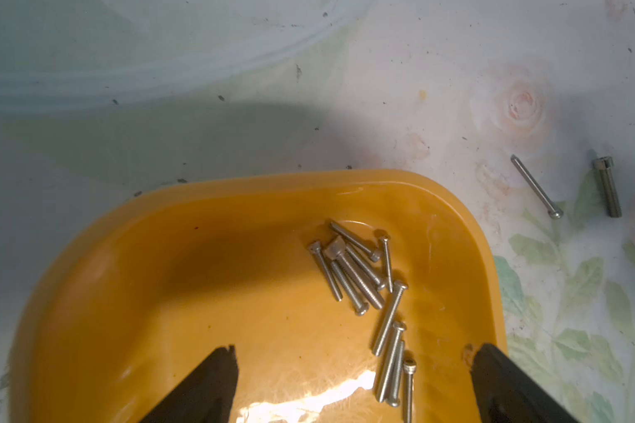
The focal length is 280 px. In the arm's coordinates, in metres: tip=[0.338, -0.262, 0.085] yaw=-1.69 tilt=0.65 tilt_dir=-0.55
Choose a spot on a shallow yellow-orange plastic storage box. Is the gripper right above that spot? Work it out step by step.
Shallow yellow-orange plastic storage box: at (191, 272)
Going straight down, the gripper lands at: (318, 299)
Error right in the picture: about -0.065 m
Error up in the picture: about 0.017 m
Picture right, in the arm's axes = (cos(yaw), sin(yaw)) = (cos(-1.69), sin(-1.69)) = (-0.119, -0.993)
Picture up, in the arm's axes = (-sin(yaw), cos(yaw)) = (0.993, -0.119)
Move = error right * picture right + error up * picture up = -0.065 * (-0.119, -0.993) + 0.017 * (0.993, -0.119) = (0.025, 0.063) m
Target = tip + move = (0.338, -0.262) + (0.025, 0.063) = (0.363, -0.199) m
Length of the move = sqrt(0.025^2 + 0.063^2) = 0.068 m
Lined up (within 0.02 m)? 0.068 >= 0.02, so no
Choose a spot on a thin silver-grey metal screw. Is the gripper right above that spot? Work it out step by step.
Thin silver-grey metal screw: at (552, 208)
Going straight down, the gripper lands at: (318, 299)
Error right in the picture: about 0.179 m
Error up in the picture: about 0.051 m
Picture right, in the arm's axes = (cos(yaw), sin(yaw)) = (cos(-1.69), sin(-1.69)) = (-0.119, -0.993)
Picture up, in the arm's axes = (-sin(yaw), cos(yaw)) = (0.993, -0.119)
Move = error right * picture right + error up * picture up = 0.179 * (-0.119, -0.993) + 0.051 * (0.993, -0.119) = (0.029, -0.184) m
Target = tip + move = (0.338, -0.262) + (0.029, -0.184) = (0.367, -0.446) m
Length of the move = sqrt(0.029^2 + (-0.184)^2) = 0.186 m
Lined up (within 0.02 m)? 0.186 >= 0.02, so no
